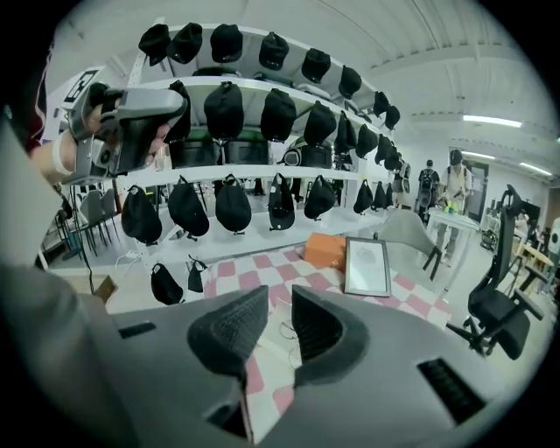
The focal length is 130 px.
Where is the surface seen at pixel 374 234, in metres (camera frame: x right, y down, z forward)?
(0.701, 0.088, 0.838)

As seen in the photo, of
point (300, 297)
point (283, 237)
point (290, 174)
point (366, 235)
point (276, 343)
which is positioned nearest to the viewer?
point (300, 297)

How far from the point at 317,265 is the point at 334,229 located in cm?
49.3

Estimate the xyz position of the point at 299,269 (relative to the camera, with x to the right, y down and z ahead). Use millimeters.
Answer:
(76, 176, 465)

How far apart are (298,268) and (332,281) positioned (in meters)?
0.13

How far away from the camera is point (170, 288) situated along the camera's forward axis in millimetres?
509

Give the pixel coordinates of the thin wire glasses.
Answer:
(284, 332)

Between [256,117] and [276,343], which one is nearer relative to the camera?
[276,343]

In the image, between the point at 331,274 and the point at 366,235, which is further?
the point at 366,235

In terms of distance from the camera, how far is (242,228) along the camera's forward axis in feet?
1.91

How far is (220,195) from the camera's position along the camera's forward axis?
475 millimetres

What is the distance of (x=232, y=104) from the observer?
1.190ft

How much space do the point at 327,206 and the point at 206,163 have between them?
68.9cm

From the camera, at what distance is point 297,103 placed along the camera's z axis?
0.57 meters

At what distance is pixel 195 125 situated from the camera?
0.79 meters

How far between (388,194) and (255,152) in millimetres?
1234

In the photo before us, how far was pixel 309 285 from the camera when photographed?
38.8 cm

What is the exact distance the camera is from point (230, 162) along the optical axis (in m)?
0.67
